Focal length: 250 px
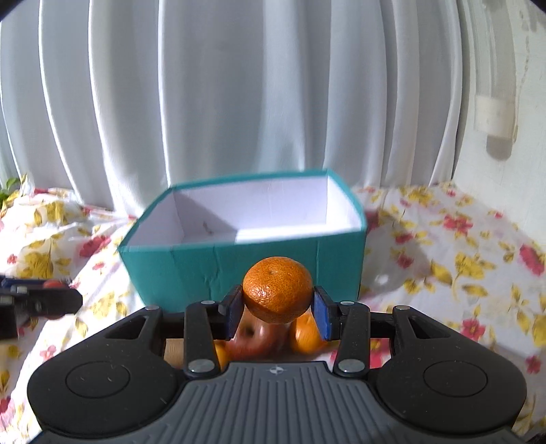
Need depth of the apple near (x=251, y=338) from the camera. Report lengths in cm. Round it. 23 cm
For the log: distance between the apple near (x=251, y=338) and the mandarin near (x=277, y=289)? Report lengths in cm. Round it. 13 cm
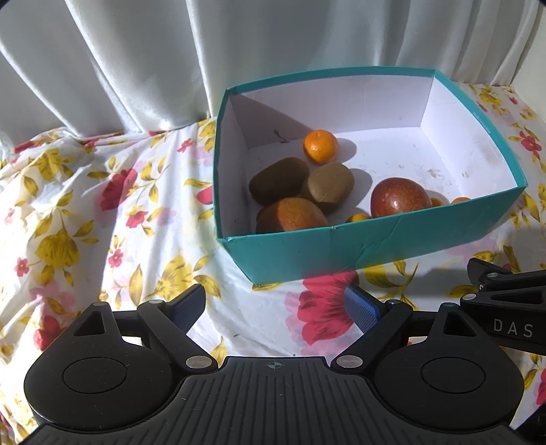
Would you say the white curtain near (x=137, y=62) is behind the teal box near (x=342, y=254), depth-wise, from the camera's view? Yes
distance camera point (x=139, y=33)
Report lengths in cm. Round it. 24 cm
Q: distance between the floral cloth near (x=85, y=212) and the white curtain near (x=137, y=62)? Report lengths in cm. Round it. 25 cm
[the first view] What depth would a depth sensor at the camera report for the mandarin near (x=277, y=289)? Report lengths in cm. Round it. 12 cm
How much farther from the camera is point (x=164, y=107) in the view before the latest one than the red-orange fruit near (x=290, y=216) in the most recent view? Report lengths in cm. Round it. 21 cm
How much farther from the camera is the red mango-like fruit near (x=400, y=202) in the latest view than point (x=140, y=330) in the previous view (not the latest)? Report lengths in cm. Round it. 14 cm
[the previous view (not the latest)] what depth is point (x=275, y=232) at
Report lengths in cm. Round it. 46 cm
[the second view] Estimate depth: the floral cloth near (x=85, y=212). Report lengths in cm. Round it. 33 cm
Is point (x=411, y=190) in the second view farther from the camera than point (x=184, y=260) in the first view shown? No
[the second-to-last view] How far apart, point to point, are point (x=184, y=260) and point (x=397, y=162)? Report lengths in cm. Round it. 53 cm
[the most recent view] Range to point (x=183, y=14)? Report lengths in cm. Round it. 24 cm
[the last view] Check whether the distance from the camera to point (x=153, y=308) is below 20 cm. Yes
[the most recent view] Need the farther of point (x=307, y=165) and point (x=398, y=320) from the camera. Point (x=307, y=165)
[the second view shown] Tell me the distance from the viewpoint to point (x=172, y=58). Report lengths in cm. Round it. 30 cm
